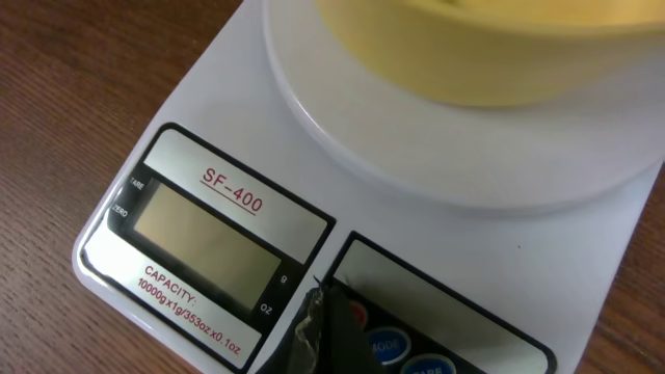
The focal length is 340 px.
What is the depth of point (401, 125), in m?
0.097
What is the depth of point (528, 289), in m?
0.098
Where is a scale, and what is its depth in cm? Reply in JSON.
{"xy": [239, 216], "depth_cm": 10.8}
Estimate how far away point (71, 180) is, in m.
0.135
